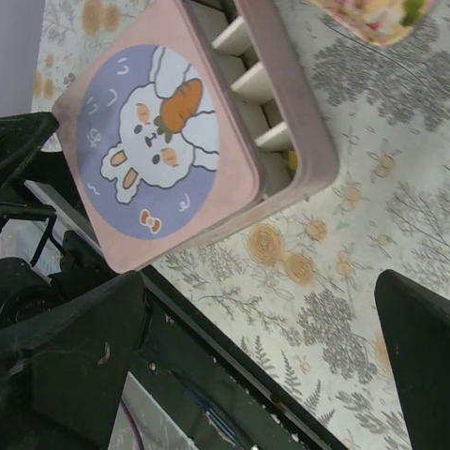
Compared with the jaws, the lid is off to the left.
The lid appears at a camera distance of 33.9 cm.
